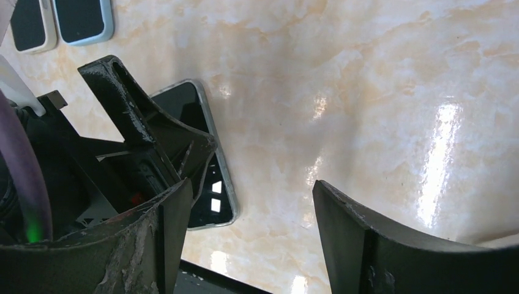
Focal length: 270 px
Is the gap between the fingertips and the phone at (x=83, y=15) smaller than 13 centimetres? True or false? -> False.
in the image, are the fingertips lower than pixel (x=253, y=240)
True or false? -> False.
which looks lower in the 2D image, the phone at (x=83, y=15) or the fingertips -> In the 2D image, the fingertips appear lower than the phone at (x=83, y=15).
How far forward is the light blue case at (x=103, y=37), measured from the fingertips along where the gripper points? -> Approx. 0.202 metres.
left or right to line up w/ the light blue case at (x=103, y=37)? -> Confirmed: left.
